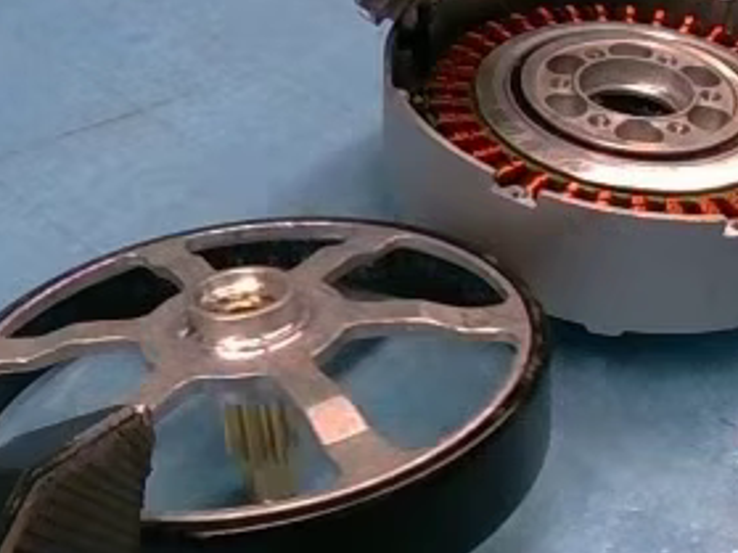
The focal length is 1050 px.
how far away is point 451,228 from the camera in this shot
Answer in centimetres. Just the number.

17.7

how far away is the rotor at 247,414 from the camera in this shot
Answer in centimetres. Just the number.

13.7

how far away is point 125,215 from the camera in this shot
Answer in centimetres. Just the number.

20.8

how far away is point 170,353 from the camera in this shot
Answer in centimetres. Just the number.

13.5

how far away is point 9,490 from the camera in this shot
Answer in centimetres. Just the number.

7.8

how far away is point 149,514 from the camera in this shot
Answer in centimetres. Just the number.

11.1

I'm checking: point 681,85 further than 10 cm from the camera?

yep

